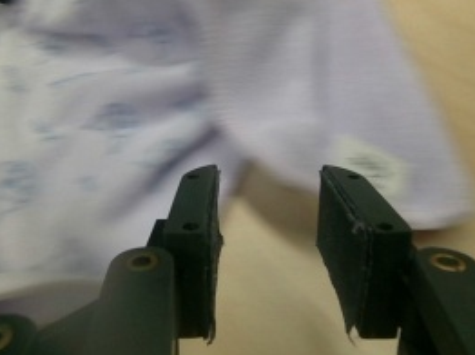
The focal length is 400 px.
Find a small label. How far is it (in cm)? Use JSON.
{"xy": [356, 156], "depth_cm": 17.7}
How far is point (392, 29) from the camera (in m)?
0.22
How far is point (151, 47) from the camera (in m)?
0.22
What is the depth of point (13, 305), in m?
0.12
